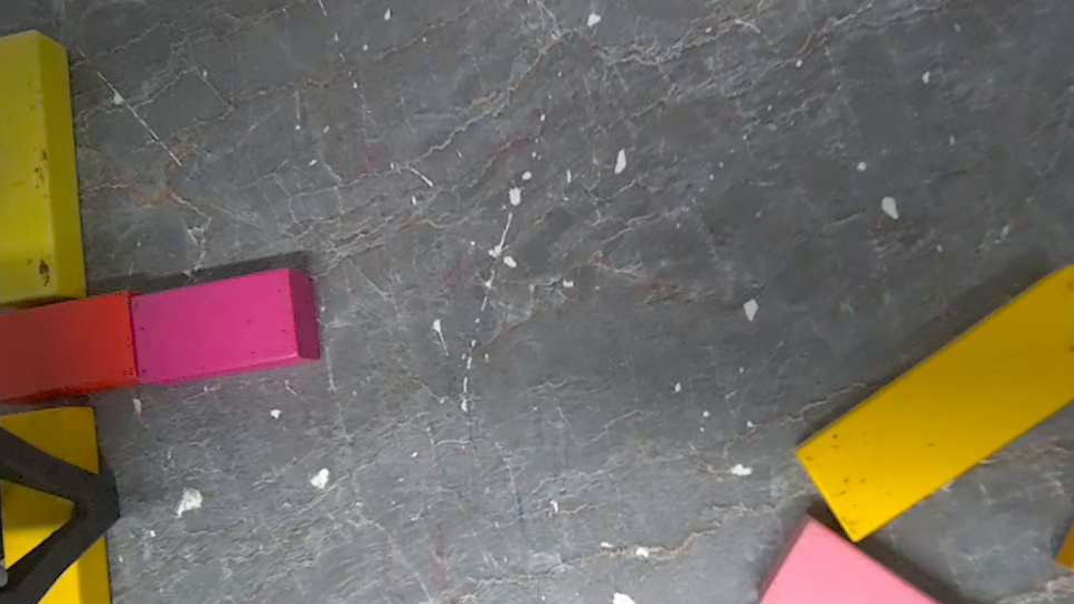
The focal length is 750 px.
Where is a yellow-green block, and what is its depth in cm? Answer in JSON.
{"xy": [19, 69], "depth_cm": 26.7}
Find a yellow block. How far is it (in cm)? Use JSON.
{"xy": [1048, 343], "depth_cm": 21.3}
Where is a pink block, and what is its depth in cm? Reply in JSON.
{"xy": [839, 595], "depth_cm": 22.1}
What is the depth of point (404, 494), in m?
0.257
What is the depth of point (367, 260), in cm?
25.9
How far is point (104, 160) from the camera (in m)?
0.277
